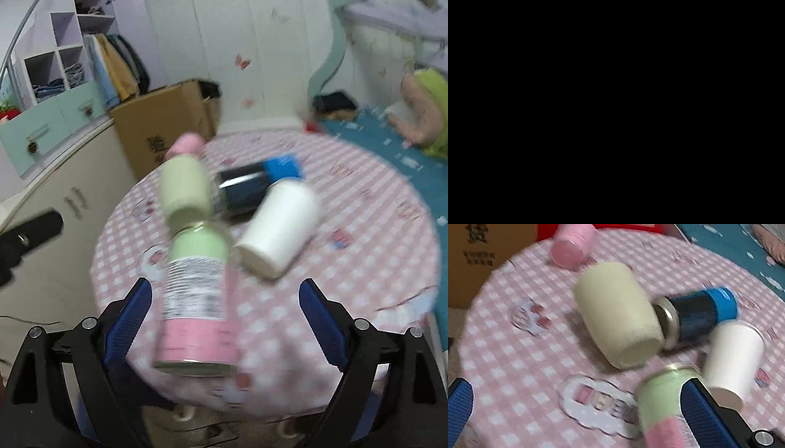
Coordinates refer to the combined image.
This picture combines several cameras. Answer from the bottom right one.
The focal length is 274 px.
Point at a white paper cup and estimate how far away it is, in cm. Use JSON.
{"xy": [732, 360], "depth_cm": 23.1}
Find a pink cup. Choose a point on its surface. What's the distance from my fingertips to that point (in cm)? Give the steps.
Where the fingertips would meet: pixel (576, 375), depth ≈ 13.1 cm
Pink cup: pixel (571, 244), depth ≈ 39.1 cm
Forward = object depth - fingertip depth = 39.1 - 13.1 = 26.0 cm
Right of the fingertips ≈ -0.7 cm
Down from the fingertips ≈ -12.3 cm
Straight-line distance = √(forward² + right² + down²) = √(26.0² + (-0.7)² + (-12.3)²) = 28.8 cm
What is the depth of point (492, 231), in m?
1.042
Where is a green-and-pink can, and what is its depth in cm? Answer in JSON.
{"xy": [674, 441], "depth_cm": 16.8}
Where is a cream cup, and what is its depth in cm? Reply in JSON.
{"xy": [617, 316], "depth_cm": 25.7}
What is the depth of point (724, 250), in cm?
119.1
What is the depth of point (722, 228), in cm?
141.8
